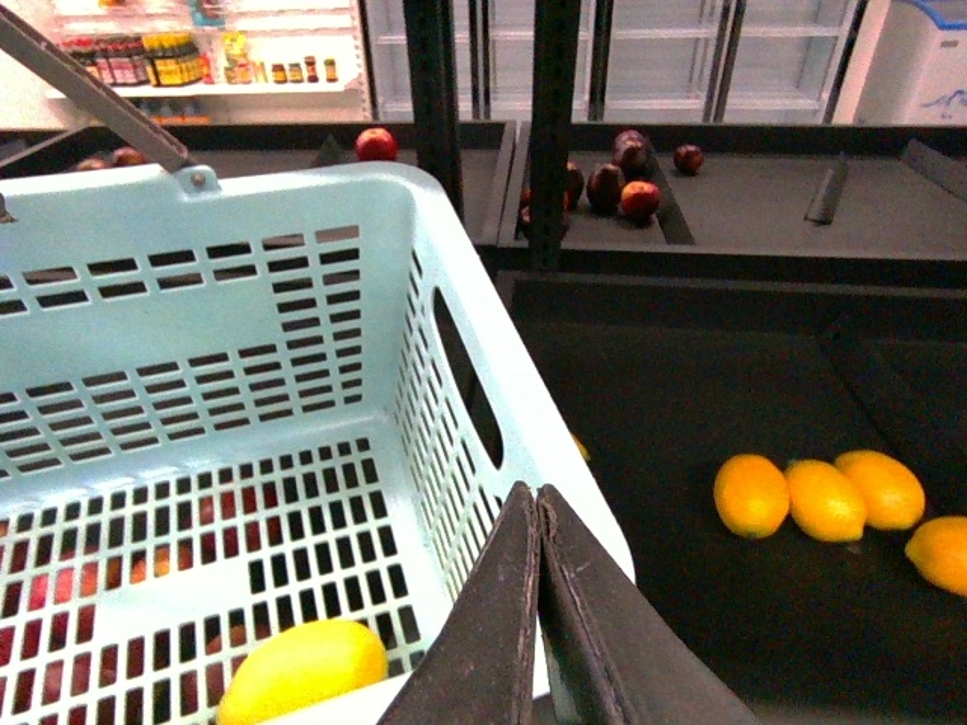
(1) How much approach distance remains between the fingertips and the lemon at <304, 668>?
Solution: 0.094 meters
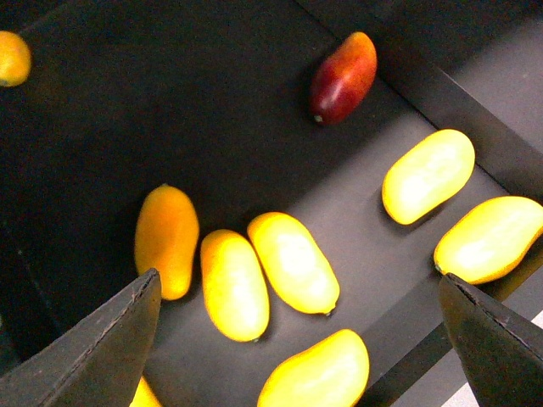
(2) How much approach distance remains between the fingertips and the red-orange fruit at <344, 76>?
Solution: 0.320 meters
